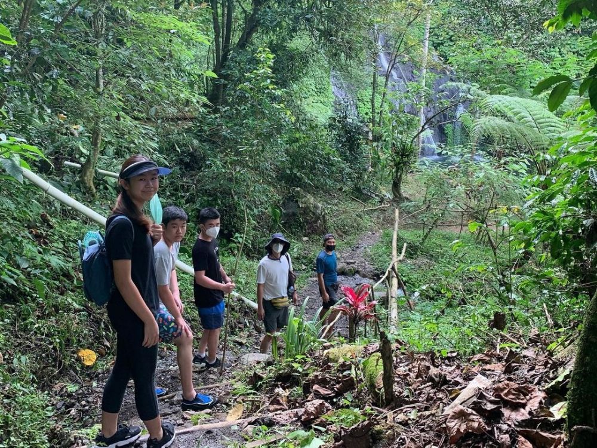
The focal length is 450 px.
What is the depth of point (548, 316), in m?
3.43
